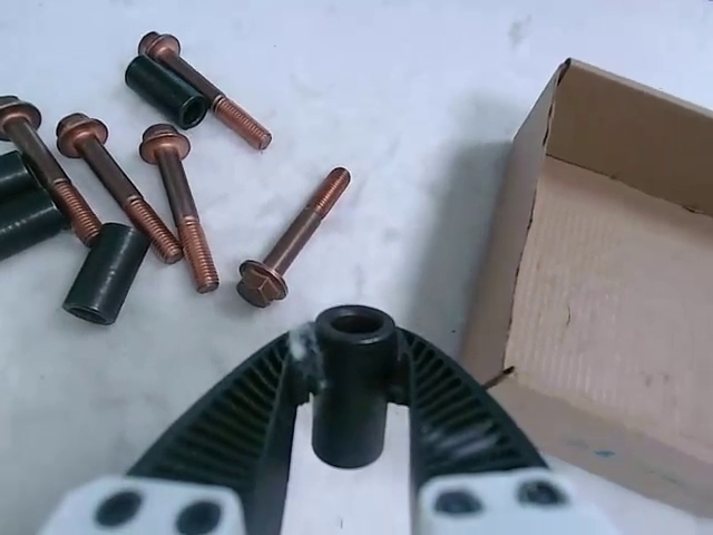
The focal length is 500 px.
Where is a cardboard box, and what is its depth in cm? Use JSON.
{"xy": [593, 307], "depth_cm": 22.2}
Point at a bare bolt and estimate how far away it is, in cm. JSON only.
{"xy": [82, 136], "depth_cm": 20.6}
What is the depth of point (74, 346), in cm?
17.5
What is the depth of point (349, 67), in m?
0.272
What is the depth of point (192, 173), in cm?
22.0
